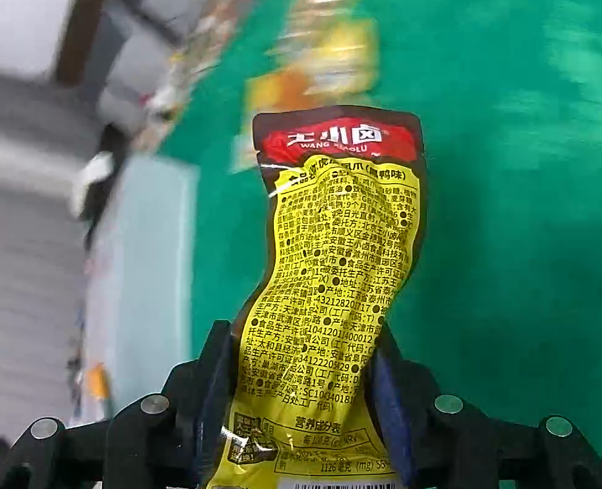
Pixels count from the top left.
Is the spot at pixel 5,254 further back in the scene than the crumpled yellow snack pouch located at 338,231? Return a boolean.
True
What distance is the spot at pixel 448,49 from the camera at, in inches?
8.8 inches.
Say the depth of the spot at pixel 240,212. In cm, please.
43.4 centimetres.
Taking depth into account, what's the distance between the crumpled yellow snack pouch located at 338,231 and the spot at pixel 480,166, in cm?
12.7 centimetres.
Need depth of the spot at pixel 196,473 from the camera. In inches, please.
2.5 inches.
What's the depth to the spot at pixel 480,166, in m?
0.194 metres.
